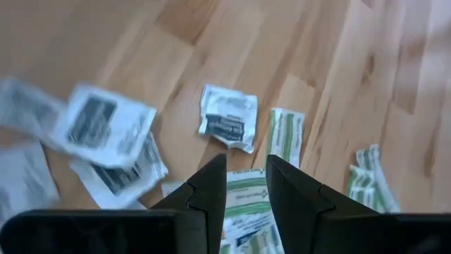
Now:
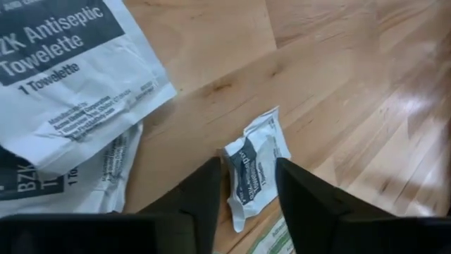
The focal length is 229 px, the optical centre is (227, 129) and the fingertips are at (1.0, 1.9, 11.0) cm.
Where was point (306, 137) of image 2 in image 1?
[254, 75]
